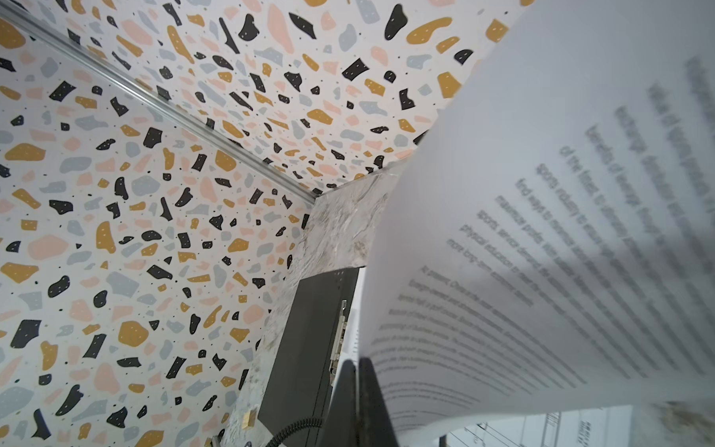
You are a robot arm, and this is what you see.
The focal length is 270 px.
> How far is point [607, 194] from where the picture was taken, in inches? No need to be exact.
about 3 inches
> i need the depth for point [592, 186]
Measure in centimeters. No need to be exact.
about 8 centimeters
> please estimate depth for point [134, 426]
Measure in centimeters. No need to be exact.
about 66 centimeters
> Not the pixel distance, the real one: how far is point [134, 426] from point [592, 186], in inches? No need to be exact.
about 39 inches
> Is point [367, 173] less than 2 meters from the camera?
yes
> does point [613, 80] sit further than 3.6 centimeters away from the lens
yes
